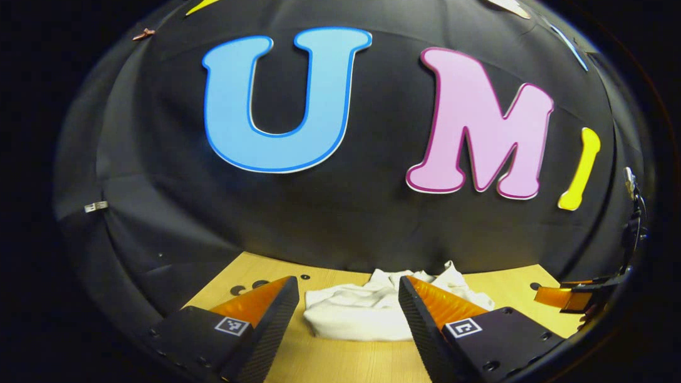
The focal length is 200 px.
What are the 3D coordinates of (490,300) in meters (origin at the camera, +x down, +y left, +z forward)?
(0.327, -0.385, 0.338)

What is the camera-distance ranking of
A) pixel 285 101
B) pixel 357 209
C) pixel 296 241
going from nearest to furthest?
1. pixel 285 101
2. pixel 357 209
3. pixel 296 241

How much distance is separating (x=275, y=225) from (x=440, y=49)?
21.15 inches

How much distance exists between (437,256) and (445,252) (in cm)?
2.3

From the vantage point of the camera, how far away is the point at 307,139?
0.328 meters

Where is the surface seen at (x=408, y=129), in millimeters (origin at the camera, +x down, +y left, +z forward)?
(-116, -111, 301)

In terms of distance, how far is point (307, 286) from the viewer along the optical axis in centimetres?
46.4

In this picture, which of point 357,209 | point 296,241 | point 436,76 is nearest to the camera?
point 436,76

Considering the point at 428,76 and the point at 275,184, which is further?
the point at 275,184

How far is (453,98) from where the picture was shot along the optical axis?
254 mm

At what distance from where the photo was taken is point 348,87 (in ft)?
0.923

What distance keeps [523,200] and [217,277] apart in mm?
806

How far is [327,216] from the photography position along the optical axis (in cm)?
41.8

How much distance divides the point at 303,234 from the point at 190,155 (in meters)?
0.366

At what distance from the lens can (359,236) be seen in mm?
435

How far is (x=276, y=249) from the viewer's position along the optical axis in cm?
51.6

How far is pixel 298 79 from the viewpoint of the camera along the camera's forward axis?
0.930 ft

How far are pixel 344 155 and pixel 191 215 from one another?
520 mm

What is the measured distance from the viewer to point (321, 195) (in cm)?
39.1

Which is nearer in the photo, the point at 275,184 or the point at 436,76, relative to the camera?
the point at 436,76

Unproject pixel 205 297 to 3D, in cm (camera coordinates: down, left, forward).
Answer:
(30.0, 34.6, 35.1)

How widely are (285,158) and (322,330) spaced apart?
374 mm

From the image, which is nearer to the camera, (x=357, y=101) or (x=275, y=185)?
(x=357, y=101)
